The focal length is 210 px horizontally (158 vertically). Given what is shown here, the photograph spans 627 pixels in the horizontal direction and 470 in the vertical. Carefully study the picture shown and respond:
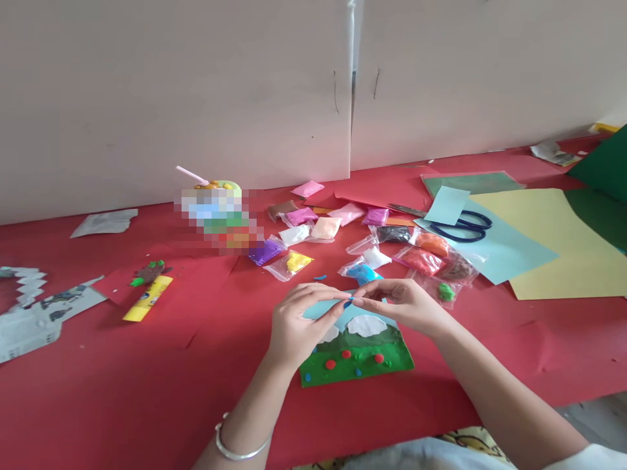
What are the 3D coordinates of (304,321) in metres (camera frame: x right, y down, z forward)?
(-0.010, 0.126, 0.231)

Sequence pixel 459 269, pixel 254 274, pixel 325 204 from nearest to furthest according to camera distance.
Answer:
pixel 459 269
pixel 254 274
pixel 325 204

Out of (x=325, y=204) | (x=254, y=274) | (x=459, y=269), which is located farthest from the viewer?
(x=325, y=204)

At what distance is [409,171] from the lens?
0.530m

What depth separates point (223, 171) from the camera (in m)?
0.492

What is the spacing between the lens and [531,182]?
448 millimetres

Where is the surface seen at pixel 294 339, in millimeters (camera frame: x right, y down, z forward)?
(-20, 148, 227)

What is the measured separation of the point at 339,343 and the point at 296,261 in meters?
0.182

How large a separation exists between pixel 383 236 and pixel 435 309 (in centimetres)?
19.6

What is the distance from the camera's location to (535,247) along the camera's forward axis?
0.337m

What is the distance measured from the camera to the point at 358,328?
0.308 m

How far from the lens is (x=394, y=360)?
0.273 m

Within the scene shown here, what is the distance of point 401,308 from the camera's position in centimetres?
22.6

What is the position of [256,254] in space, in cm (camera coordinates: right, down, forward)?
(-10.9, 4.8, 41.6)

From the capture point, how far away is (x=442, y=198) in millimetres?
441

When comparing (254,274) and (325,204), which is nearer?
(254,274)

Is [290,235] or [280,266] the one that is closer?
[280,266]

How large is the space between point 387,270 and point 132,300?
461 millimetres

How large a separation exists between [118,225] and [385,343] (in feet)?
2.125

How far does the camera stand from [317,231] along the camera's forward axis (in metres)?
0.431

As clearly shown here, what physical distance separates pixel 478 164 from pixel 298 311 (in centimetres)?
63.6

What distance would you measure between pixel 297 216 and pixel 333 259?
147 mm
